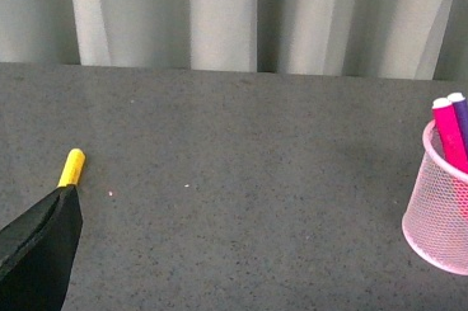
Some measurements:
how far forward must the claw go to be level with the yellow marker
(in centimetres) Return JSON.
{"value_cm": 29.1}
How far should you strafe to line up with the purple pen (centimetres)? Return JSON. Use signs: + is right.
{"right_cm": 16.0}
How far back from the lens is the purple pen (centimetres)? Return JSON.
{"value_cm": 37.9}
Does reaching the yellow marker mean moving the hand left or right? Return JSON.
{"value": "left"}
